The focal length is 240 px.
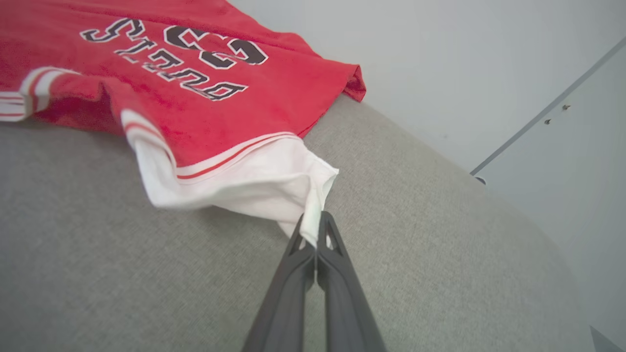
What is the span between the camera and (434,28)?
0.451 metres

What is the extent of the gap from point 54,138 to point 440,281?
0.330m

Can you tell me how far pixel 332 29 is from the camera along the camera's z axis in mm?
532

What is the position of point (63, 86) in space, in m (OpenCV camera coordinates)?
(-0.174, -0.063, 0.163)

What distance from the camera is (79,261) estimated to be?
0.457 ft

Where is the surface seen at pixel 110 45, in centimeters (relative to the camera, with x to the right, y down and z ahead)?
(-20.6, -13.4, 24.1)

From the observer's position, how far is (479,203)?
32.3cm

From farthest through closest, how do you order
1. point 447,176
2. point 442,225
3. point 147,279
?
point 447,176
point 442,225
point 147,279

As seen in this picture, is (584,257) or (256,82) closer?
(256,82)

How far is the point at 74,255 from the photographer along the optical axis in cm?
14.0

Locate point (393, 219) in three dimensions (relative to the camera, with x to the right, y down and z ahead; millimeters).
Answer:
(80, 43, 237)

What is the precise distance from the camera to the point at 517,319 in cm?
22.1

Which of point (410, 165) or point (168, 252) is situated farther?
point (410, 165)

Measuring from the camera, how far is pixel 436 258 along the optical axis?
0.227 m

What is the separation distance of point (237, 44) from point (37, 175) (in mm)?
248

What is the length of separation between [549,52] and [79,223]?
64.5 centimetres

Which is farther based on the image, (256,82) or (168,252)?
(256,82)

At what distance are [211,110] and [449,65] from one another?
465 mm

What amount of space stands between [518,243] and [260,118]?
34.8cm

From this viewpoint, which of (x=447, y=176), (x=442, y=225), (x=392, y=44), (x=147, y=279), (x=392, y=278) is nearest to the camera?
(x=147, y=279)

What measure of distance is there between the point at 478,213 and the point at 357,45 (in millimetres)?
415

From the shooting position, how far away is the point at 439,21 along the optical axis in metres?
0.442

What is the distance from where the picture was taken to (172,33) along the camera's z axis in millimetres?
282
